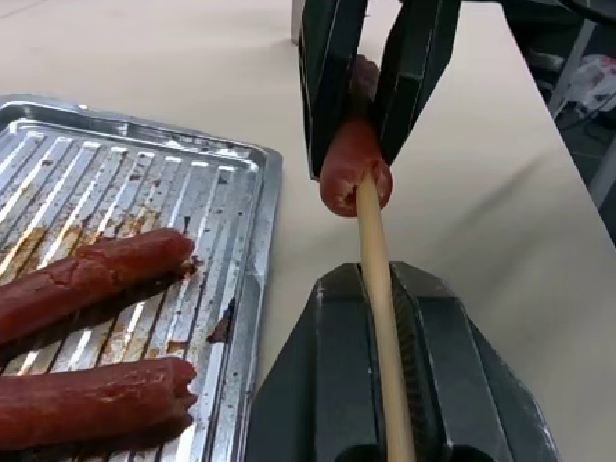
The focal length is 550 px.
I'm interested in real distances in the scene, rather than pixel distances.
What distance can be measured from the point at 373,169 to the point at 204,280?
97 mm

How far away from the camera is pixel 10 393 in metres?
0.14

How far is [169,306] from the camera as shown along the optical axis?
189 millimetres

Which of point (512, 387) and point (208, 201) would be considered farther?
point (208, 201)

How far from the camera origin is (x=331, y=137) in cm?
14.1

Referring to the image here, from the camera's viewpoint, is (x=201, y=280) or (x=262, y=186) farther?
(x=262, y=186)

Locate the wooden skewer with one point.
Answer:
(379, 331)

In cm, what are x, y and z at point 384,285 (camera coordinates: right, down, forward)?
(1.2, 0.9, 8.9)

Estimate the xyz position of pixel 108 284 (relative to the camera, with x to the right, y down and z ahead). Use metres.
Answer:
(-0.065, 0.018, 0.182)

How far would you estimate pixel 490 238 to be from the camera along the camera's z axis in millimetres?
254

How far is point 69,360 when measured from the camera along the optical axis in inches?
6.68

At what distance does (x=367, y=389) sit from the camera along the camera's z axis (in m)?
0.06

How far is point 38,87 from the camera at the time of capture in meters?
0.32

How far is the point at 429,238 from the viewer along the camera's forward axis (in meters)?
0.25

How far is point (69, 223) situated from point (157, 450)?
0.11m

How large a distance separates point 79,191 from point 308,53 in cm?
13.7

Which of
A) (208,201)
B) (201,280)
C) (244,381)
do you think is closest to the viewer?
(244,381)

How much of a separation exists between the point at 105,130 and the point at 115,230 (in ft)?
0.26
